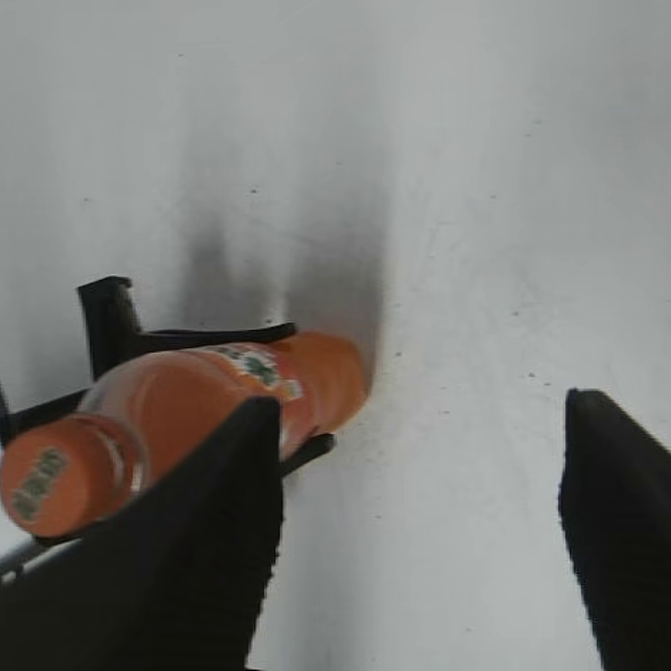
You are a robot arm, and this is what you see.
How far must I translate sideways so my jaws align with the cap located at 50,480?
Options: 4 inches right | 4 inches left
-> 4 inches left
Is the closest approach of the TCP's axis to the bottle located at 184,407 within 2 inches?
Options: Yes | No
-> No
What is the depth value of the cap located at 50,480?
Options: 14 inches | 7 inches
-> 7 inches
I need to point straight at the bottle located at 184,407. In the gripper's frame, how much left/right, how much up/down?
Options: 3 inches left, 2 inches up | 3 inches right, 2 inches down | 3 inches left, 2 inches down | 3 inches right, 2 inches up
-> 3 inches left, 2 inches down
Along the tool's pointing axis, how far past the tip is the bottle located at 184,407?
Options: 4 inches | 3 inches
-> 4 inches
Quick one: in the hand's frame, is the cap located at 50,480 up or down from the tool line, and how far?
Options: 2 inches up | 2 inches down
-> 2 inches down
